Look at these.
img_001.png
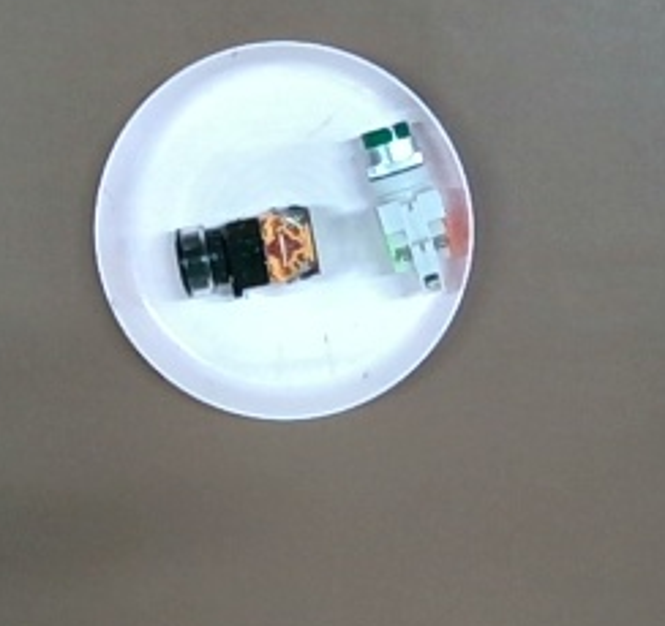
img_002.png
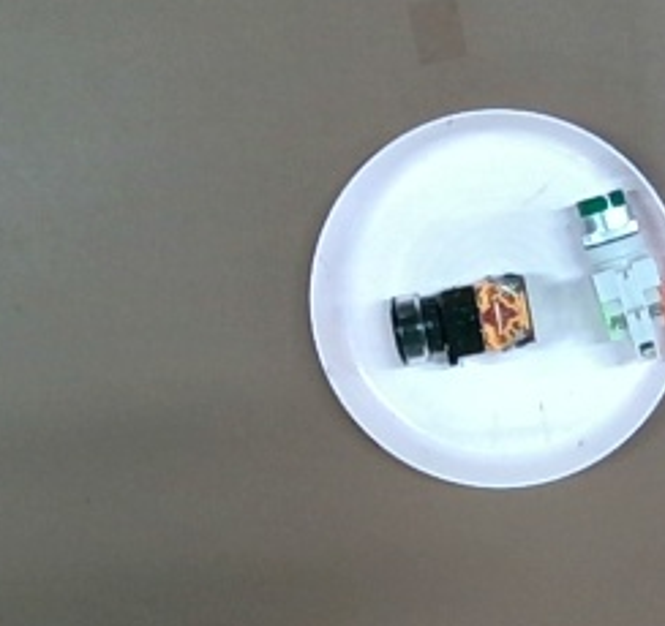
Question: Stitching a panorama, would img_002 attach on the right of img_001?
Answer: no

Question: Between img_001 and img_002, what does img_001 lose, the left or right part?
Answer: left

